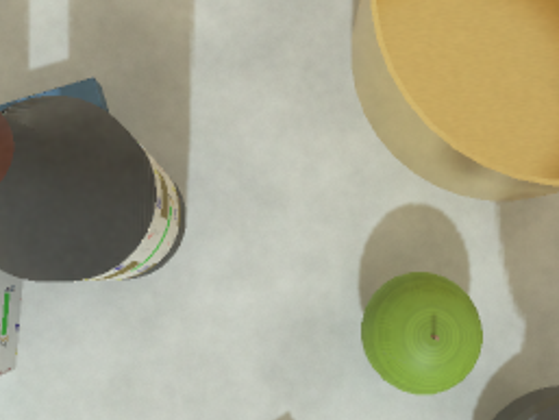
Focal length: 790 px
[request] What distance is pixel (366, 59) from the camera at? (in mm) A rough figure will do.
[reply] 447
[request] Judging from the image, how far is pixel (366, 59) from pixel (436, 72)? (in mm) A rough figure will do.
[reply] 86
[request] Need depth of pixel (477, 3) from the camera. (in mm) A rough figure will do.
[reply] 518
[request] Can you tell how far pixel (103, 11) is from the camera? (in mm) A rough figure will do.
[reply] 515
